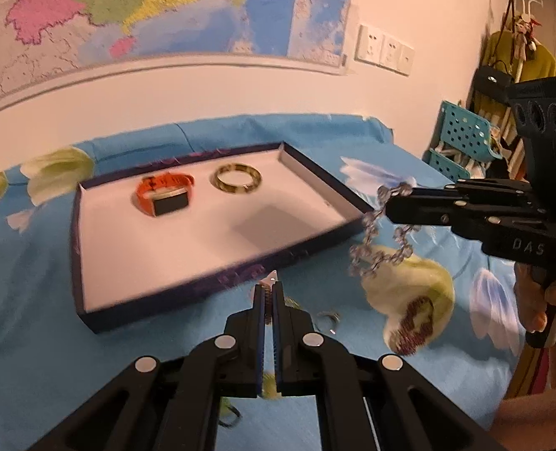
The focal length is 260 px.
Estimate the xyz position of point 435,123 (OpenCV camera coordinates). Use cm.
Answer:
(64.1, -40.8, 83.4)

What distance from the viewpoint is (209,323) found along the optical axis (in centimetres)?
17.8

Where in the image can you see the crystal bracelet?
(382, 240)

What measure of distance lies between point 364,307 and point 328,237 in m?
0.074

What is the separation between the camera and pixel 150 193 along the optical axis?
0.279m

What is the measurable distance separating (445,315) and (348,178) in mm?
243

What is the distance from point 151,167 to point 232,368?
0.280 meters

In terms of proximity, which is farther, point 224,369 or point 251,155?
point 251,155

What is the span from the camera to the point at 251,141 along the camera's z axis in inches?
16.69

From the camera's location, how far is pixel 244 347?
77 millimetres

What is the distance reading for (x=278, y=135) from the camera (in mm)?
448

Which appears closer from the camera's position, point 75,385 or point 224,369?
point 224,369

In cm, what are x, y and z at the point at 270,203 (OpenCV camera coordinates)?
(-0.9, -2.5, 30.1)

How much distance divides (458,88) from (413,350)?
3.798 ft

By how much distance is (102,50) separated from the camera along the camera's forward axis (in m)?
0.221

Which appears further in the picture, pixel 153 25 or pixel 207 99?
pixel 207 99

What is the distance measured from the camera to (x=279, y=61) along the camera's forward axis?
38.3cm

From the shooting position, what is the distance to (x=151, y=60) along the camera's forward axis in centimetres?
27.4

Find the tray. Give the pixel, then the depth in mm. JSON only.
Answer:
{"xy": [163, 262], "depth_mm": 210}
